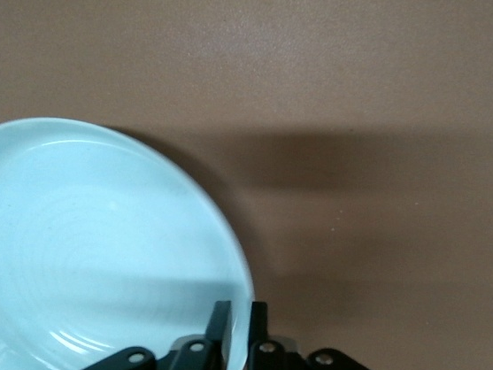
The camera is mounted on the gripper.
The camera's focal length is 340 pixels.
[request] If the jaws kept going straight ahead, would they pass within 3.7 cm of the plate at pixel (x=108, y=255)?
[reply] nope
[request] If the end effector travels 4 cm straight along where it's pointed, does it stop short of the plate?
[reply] nope
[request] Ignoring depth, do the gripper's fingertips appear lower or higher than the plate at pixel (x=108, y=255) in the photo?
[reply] lower
